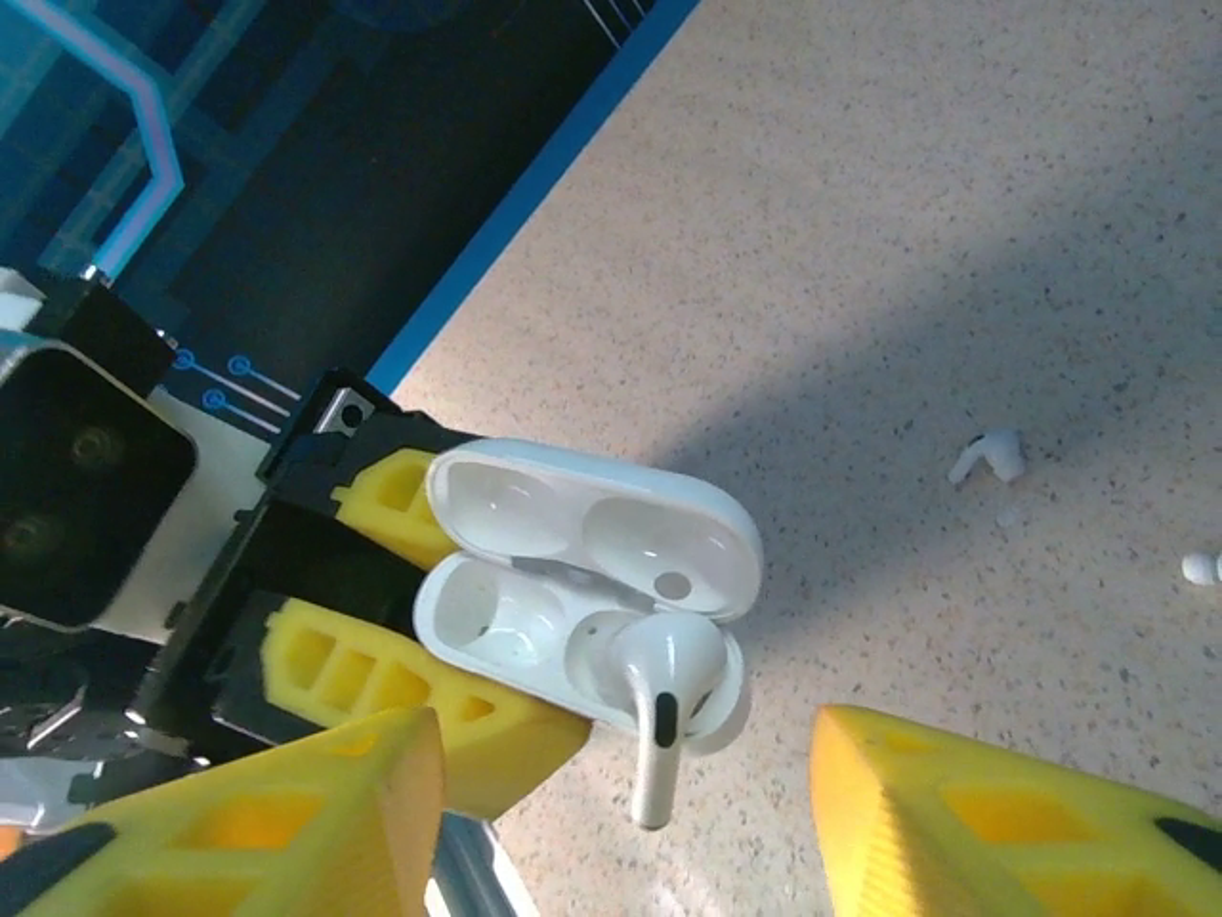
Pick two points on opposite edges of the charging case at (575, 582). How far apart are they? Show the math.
True size ~ 4.0 cm
Edges: (538, 696), (617, 460)
Size in the image = sqrt((617 - 538)**2 + (696 - 460)**2) = 249 px
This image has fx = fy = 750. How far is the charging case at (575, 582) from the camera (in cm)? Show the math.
Distance from the camera = focal length * true size / size in the image = 750 * 4.0 / 249 = 12.0 cm
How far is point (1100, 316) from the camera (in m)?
0.324
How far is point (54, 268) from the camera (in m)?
0.530
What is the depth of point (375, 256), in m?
0.653
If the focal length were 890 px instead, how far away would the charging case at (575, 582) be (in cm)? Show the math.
Distance from the camera = focal length * true size / size in the image = 890 * 4.0 / 249 = 14.3 cm
